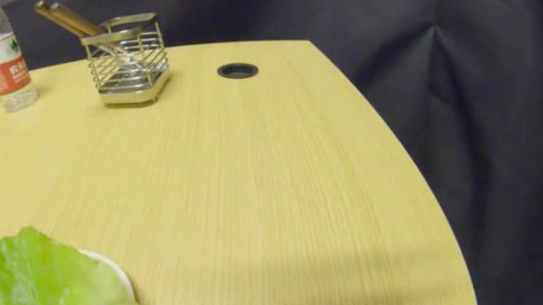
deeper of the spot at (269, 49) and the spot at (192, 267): The spot at (269, 49).
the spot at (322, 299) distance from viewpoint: 16.2 cm.
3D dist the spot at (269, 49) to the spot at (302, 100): 19.1 cm.
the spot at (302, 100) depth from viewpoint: 35.1 cm.
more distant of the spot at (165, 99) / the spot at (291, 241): The spot at (165, 99).
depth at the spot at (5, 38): 27.8 cm.
